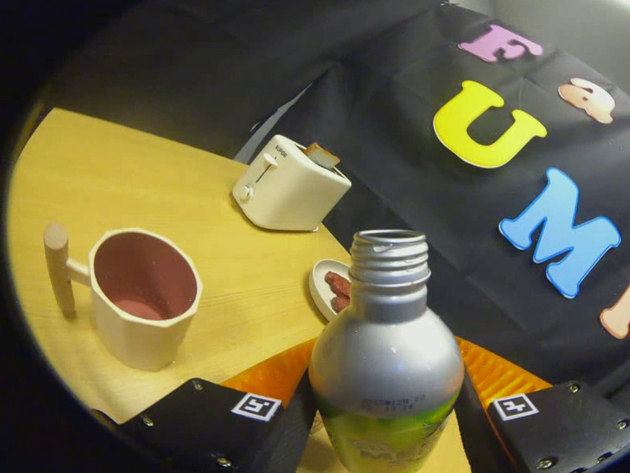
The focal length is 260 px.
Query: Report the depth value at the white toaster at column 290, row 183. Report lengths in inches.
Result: 17.3 in
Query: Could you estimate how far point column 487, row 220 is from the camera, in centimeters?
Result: 57.0 cm
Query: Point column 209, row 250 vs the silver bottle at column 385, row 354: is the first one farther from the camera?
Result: yep
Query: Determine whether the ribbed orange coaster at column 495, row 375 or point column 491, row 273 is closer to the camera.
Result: the ribbed orange coaster at column 495, row 375
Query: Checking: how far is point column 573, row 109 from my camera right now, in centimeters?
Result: 42.6 cm
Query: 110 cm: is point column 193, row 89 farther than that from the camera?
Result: nope
